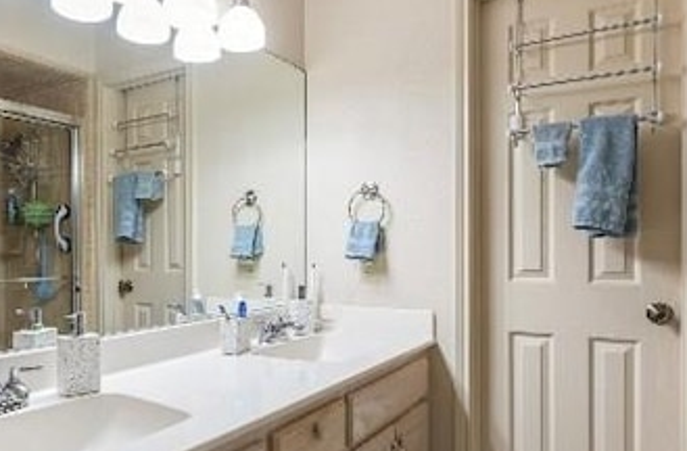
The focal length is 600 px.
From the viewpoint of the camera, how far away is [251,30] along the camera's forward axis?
6.44ft

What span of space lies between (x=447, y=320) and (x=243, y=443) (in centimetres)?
114

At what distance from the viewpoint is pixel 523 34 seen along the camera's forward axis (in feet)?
6.99

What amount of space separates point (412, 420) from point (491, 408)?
335mm

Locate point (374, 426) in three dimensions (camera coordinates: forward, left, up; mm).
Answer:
(1688, -81, -571)

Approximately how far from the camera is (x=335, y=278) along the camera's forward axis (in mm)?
2310

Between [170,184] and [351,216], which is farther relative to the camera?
[351,216]

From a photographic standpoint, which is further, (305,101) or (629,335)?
(305,101)

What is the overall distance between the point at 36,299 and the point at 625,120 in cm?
170

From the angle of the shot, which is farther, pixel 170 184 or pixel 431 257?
pixel 431 257

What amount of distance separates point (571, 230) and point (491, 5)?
821mm

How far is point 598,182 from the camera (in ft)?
6.08

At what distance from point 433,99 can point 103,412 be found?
59.1 inches

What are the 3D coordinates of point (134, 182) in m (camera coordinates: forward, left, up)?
(1.65, 0.60, 0.12)

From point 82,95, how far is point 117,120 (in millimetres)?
125

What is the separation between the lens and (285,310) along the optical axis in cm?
217

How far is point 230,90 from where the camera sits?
207 centimetres

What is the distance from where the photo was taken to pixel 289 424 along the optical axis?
50.0 inches

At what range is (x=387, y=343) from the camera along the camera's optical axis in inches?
80.6

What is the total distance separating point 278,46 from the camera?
7.47ft

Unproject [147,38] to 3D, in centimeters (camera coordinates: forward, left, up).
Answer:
(168, 57, 53)
